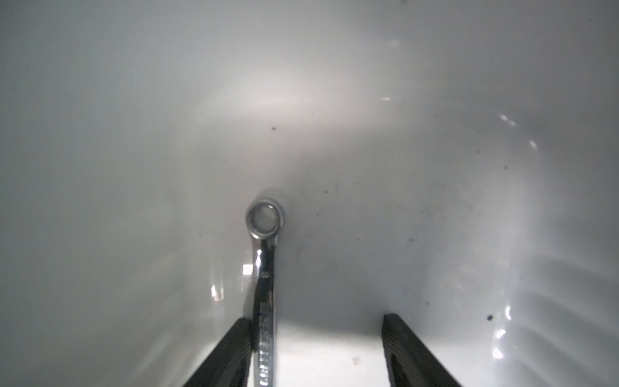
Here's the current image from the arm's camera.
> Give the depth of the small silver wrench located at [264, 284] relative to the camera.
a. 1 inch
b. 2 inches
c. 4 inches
c.
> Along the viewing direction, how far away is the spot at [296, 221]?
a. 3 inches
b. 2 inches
a.
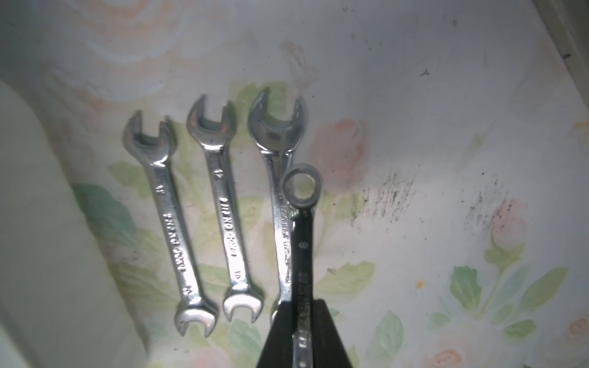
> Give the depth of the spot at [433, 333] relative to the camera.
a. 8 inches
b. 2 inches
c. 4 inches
a.
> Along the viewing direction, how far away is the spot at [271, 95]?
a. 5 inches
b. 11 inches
a.
